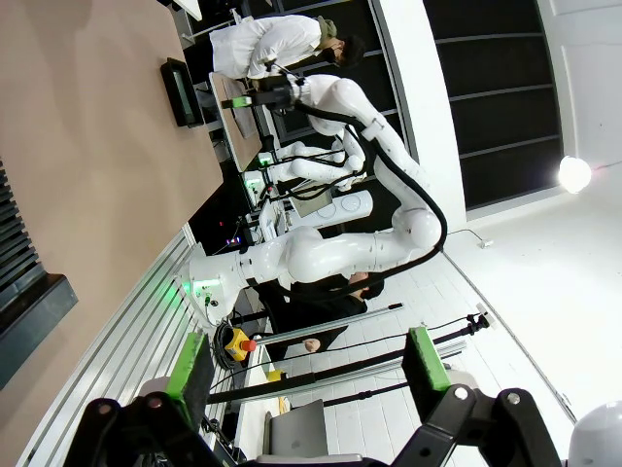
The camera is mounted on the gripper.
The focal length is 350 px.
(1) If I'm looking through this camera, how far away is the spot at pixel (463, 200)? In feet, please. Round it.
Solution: 16 feet.
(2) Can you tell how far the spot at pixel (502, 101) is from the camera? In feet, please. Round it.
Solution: 15 feet.
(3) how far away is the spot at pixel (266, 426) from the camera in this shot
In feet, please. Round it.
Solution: 3 feet.
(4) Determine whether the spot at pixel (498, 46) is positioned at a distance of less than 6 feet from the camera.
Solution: No.
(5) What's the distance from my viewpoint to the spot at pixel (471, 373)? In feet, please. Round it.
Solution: 9 feet.
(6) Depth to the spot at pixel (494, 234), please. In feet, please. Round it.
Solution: 15 feet.
